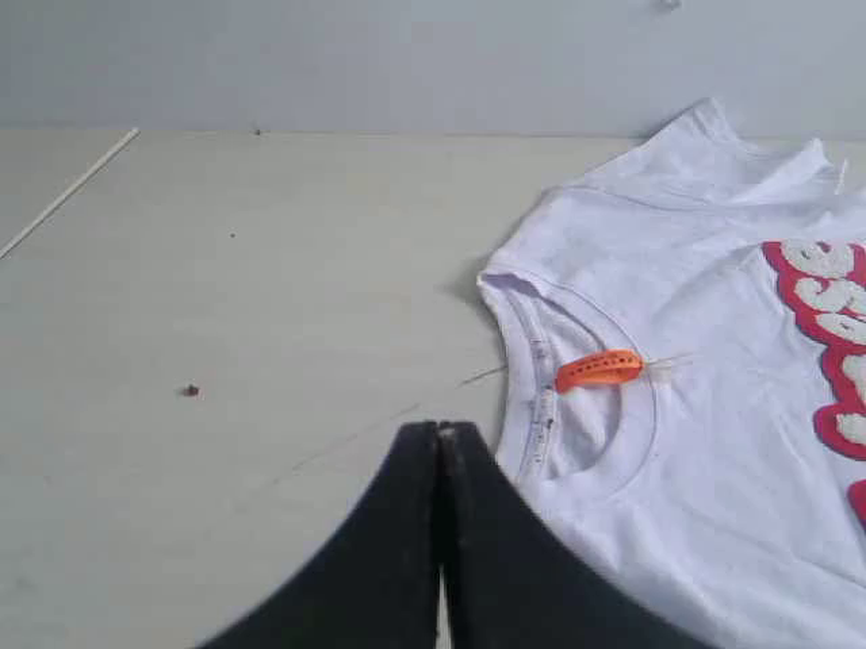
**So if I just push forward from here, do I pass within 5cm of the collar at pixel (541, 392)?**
No

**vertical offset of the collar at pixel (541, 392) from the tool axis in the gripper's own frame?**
Move 4.3in down.

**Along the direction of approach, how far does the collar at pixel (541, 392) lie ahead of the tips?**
Looks like 9.0in.

